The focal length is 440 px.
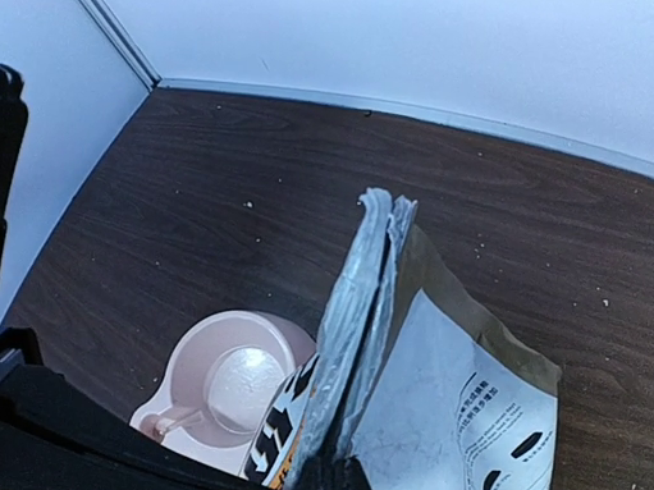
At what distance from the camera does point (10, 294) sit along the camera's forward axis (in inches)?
23.79

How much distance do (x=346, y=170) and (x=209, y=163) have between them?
0.204 metres

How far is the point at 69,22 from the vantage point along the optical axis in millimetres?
599

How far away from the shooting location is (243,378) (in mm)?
411

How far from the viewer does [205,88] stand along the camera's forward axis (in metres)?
0.682

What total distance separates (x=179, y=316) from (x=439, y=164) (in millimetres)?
345

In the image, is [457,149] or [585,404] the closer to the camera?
[585,404]

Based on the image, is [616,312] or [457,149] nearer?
[616,312]

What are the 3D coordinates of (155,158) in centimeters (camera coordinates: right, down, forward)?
(-26.7, -13.5, 63.1)

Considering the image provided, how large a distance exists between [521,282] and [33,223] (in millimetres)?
759

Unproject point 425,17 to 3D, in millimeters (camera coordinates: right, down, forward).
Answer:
(105, -242, 410)

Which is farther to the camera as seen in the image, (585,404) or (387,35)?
(387,35)

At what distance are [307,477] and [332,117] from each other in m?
0.526

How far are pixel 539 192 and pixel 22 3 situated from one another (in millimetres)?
803

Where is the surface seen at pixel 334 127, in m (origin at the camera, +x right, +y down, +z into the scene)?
(0.010, -0.152, 0.548)

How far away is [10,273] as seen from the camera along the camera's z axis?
1.990 ft

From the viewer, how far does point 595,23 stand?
0.313 meters

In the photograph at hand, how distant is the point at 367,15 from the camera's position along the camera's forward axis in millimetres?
445

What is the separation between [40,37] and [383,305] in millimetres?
769

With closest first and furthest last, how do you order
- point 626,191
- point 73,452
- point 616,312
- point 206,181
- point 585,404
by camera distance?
point 73,452 < point 585,404 < point 616,312 < point 626,191 < point 206,181

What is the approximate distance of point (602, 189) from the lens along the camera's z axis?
0.400 m

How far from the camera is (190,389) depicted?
0.399 meters

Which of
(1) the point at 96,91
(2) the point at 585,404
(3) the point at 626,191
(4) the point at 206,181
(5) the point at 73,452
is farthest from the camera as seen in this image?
(1) the point at 96,91
